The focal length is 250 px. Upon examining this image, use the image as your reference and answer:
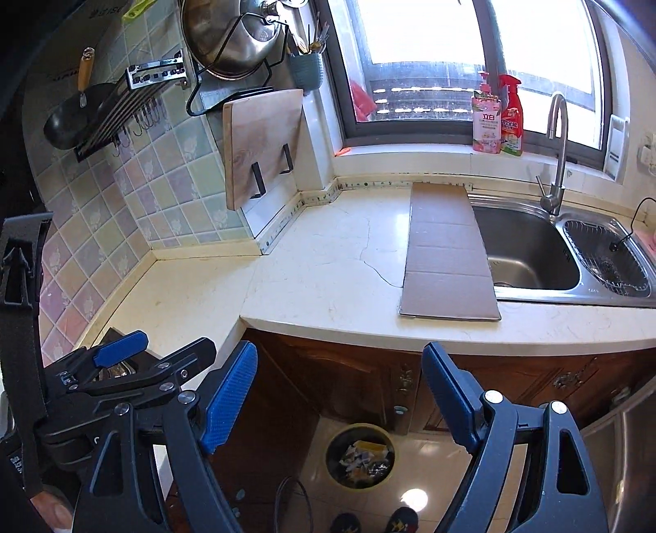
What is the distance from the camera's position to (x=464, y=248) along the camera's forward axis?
62.9 cm

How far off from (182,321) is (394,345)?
1.848ft

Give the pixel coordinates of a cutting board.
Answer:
[258, 148]

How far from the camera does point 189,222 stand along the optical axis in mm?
782

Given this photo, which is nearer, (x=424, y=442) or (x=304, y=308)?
(x=304, y=308)

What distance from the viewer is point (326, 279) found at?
62.8 centimetres

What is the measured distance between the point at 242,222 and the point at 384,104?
0.82 meters

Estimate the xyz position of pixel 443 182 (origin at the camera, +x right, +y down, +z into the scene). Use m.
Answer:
(0.431, -0.367, 0.902)

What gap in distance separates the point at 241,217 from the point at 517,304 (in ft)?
2.53

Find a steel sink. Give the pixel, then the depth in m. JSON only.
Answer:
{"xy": [529, 250], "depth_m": 0.804}

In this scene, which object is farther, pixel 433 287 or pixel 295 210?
pixel 295 210

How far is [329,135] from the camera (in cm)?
89.7

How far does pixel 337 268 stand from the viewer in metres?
0.65

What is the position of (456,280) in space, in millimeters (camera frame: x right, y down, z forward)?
(282, 12, 550)

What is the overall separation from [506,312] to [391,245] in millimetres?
352

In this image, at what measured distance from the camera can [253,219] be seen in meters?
0.73

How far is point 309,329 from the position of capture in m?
0.54

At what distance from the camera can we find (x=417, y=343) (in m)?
0.48
